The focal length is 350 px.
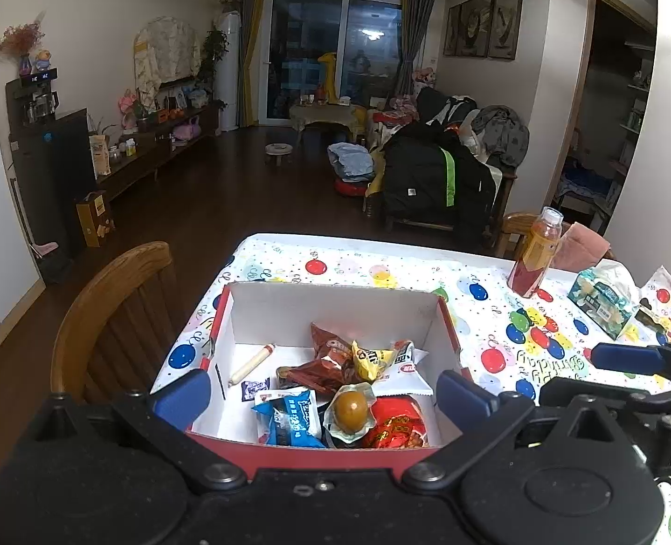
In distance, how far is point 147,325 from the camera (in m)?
0.65

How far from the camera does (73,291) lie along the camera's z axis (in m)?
1.52

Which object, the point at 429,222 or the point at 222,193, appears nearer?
the point at 429,222

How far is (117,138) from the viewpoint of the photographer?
2.40m

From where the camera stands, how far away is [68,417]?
0.06 meters

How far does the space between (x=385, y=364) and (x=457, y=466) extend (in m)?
0.35

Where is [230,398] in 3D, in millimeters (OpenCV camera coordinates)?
(-129, 155, 394)

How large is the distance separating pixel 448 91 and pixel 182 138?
9.791ft

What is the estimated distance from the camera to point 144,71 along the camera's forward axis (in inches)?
95.92

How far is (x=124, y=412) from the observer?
0.07 m

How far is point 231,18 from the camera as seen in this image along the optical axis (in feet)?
11.32

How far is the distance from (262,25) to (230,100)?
120.7cm

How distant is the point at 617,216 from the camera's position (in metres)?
1.06

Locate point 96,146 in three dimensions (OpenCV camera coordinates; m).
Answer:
(-1.633, -0.904, 1.874)

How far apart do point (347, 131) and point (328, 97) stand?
1218 mm

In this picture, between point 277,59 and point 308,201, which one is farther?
point 277,59

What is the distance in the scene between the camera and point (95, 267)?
1.71 meters

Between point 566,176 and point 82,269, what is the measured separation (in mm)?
4310

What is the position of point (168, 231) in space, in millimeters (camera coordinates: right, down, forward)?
(-1085, -280, 2073)

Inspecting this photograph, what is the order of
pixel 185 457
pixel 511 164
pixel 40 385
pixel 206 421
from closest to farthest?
pixel 185 457, pixel 206 421, pixel 40 385, pixel 511 164

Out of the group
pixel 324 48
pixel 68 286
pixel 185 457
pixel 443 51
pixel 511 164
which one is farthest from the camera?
pixel 324 48

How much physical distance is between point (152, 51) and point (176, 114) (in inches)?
30.40

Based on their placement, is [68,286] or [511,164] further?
[511,164]
